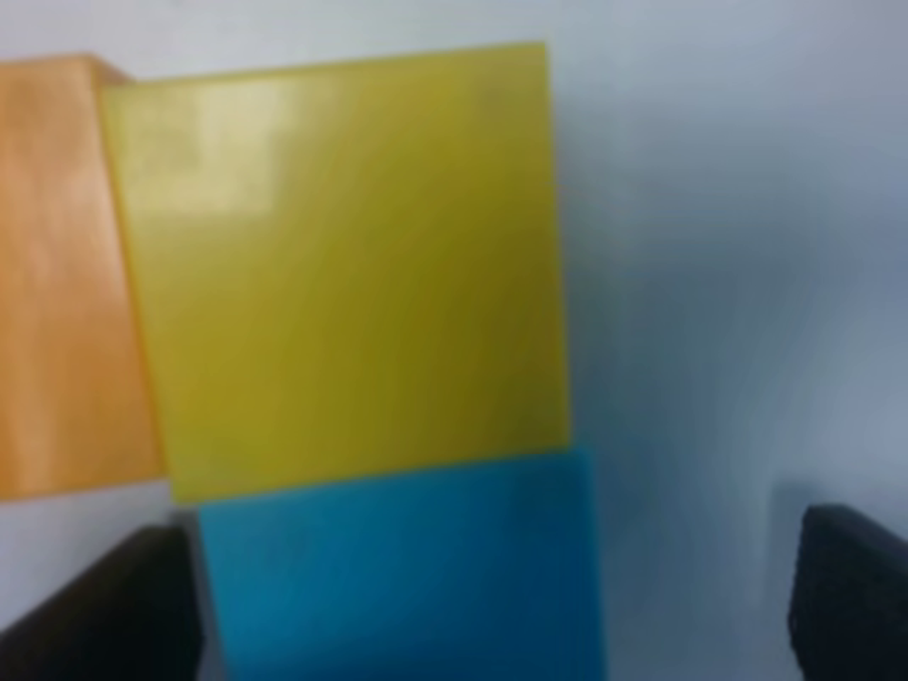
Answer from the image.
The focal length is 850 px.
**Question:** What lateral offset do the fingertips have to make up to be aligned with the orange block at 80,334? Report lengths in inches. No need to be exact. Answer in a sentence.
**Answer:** Seen from the wrist camera, the orange block at 80,334 is offset from the fingertips by 2 inches left.

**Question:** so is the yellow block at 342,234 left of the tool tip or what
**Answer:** Yes

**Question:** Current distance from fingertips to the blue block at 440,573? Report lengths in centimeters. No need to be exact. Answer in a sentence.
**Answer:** From the end effector fingertips to the blue block at 440,573 it is 2 centimeters.

